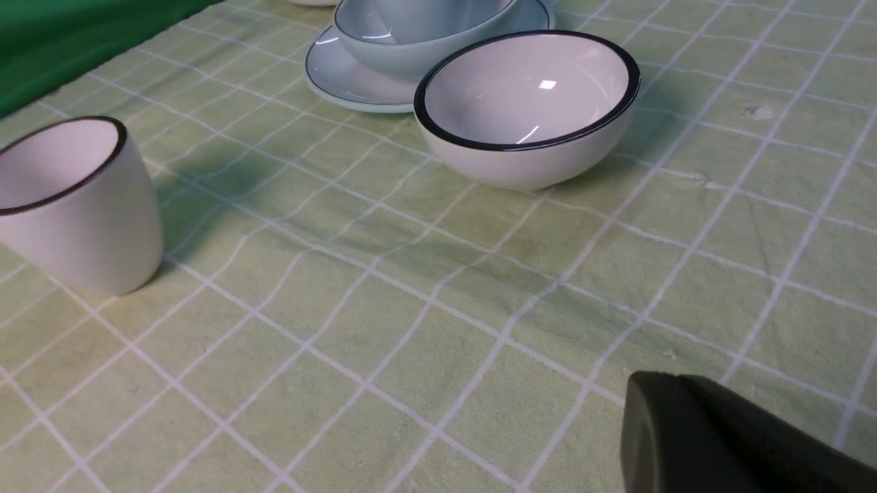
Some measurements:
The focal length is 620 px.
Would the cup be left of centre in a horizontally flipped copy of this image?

No.

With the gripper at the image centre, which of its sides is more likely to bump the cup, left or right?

Left.

